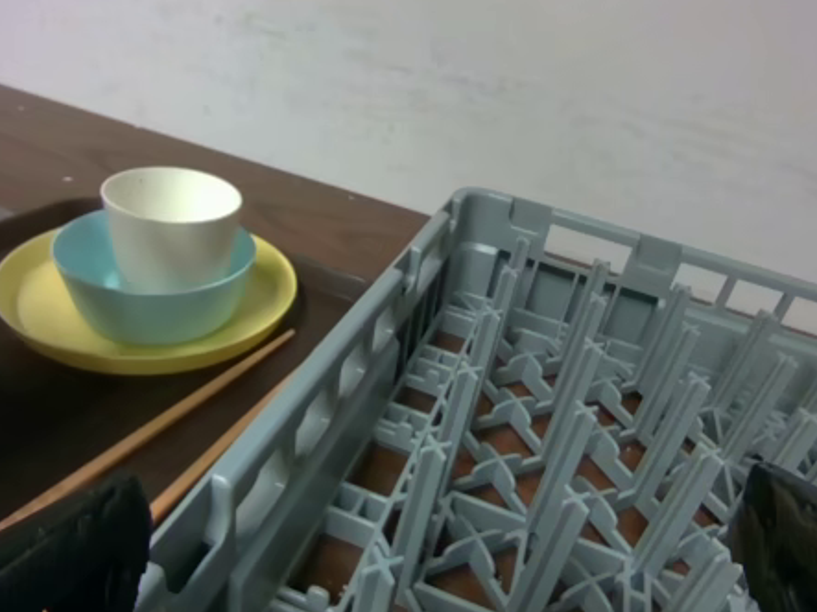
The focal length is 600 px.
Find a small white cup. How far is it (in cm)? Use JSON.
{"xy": [172, 205], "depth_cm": 36.9}
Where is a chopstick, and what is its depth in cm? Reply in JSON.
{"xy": [255, 358], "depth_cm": 37.5}
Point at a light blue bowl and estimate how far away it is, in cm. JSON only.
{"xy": [139, 319], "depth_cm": 34.4}
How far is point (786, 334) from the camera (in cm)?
40.8
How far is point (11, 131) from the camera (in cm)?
62.0
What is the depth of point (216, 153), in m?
0.672
